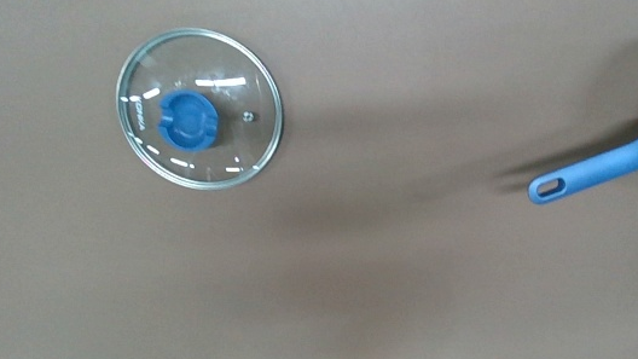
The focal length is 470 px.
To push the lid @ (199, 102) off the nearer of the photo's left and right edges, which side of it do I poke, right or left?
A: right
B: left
A
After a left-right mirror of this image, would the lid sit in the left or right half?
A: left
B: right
B
